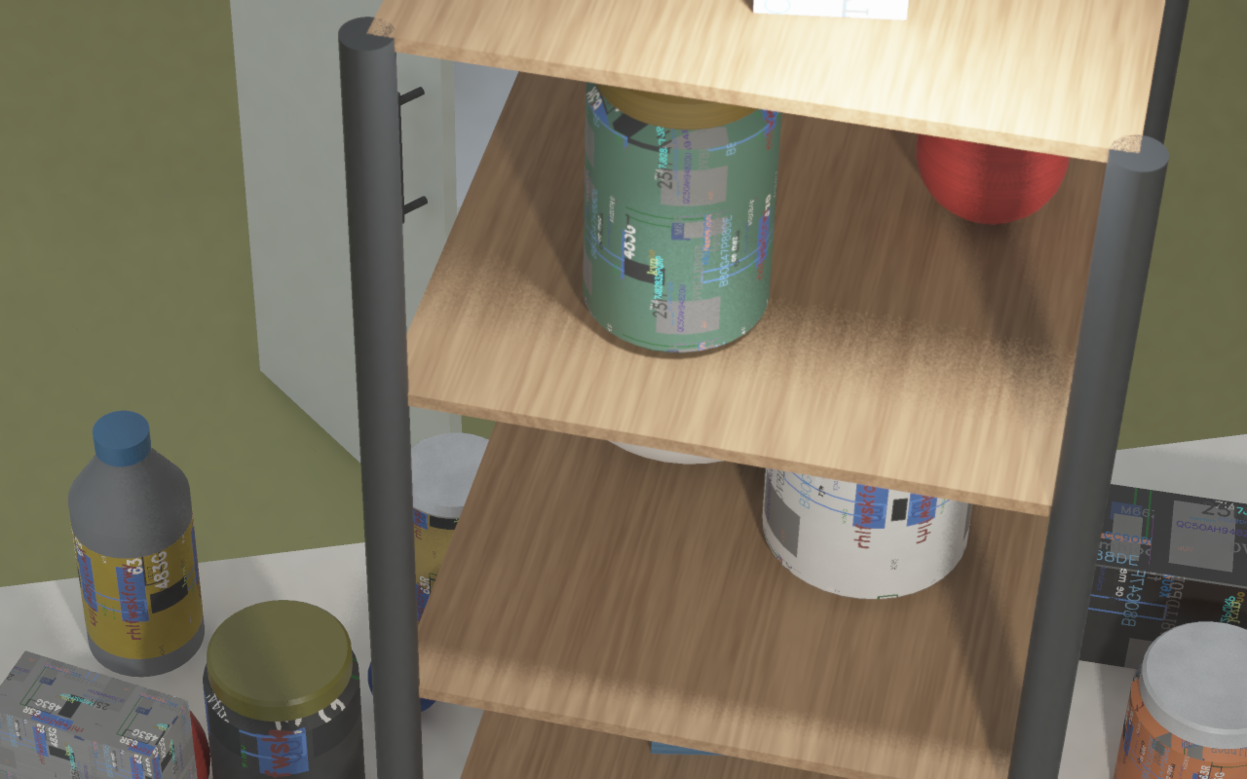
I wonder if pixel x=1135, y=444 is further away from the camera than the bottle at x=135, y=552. Yes
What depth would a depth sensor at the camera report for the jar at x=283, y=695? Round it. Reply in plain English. The jar at x=283, y=695 sits 5ft from the camera.
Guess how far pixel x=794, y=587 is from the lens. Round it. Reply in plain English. Pixel x=794, y=587 has a depth from the camera of 4ft.
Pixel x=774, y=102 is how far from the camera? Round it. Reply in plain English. Pixel x=774, y=102 sits 3ft from the camera.
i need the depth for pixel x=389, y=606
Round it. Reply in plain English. The z-distance from the camera to pixel x=389, y=606 is 4ft.
